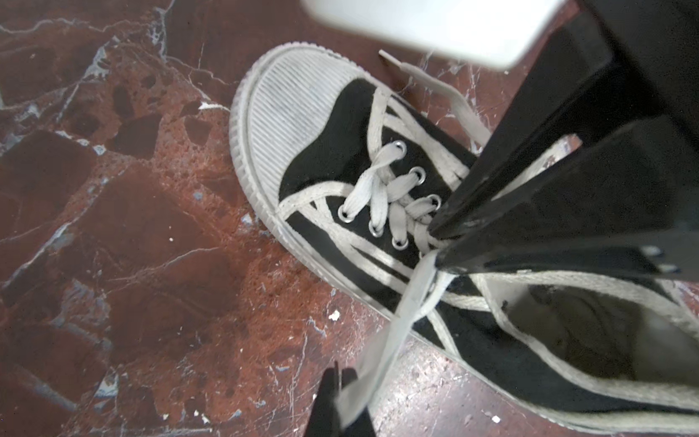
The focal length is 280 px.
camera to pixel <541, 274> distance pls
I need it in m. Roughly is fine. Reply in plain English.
The distance between the lens and pixel <541, 274> is 0.13 m.
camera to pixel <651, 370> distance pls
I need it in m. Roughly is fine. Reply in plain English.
The distance between the lens and pixel <651, 370> is 0.13 m.
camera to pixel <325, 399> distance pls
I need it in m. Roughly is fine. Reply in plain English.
The distance between the lens and pixel <325, 399> is 0.08 m.
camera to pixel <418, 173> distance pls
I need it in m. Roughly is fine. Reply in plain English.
The distance between the lens and pixel <418, 173> is 0.15 m.
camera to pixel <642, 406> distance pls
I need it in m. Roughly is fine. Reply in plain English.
The distance between the lens and pixel <642, 406> is 0.11 m.
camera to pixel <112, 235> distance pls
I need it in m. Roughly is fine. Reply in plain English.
The distance between the lens and pixel <112, 235> is 0.15 m.
